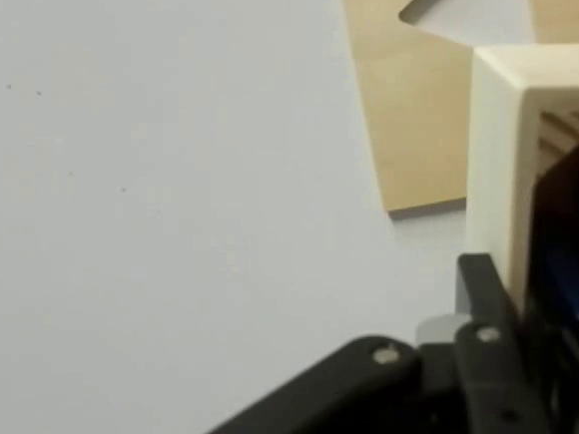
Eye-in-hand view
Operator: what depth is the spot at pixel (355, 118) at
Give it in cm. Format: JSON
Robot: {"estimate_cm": 25.1}
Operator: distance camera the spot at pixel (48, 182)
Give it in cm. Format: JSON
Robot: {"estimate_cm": 28.1}
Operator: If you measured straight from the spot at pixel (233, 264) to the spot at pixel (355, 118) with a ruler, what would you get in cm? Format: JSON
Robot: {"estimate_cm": 7.1}
